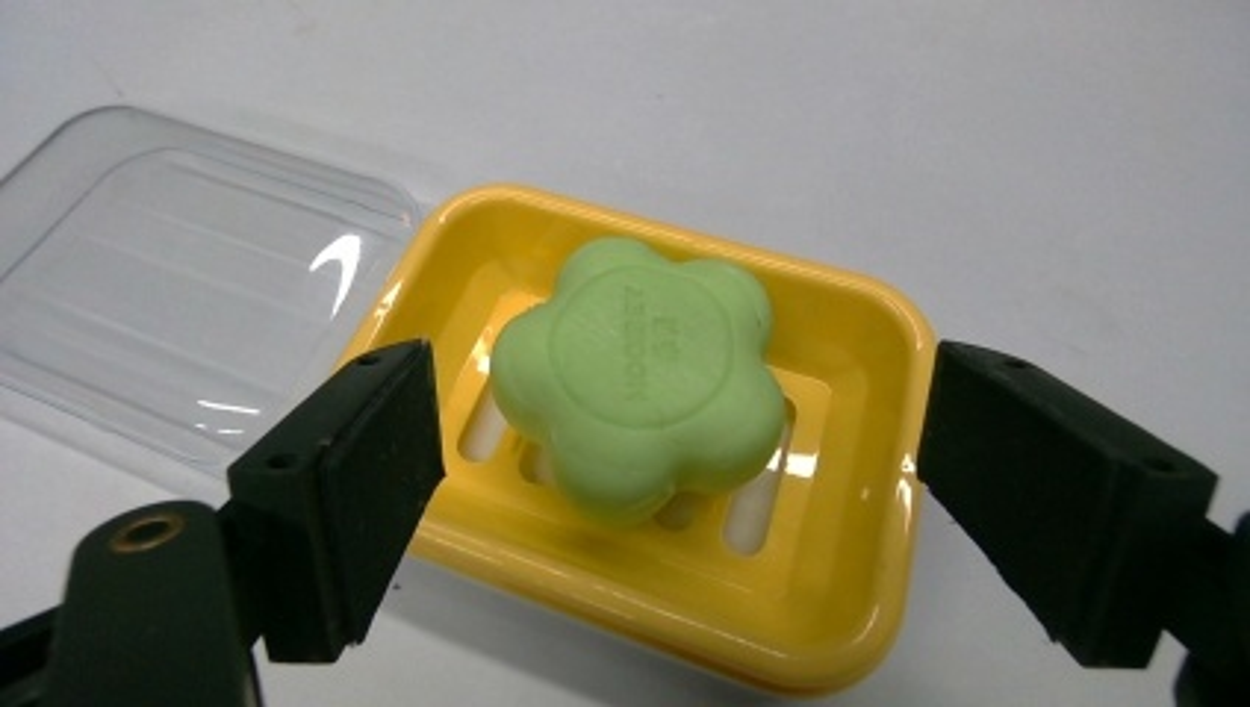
Does the soap at (638, 381) fit in 10 centimeters of space side to side?
Yes
Order the soap at (638, 381) and the dish at (862, 340) by distance to the camera: which is closest? Reply in plain English.
Of the soap at (638, 381) and the dish at (862, 340), nearest the camera position is the soap.
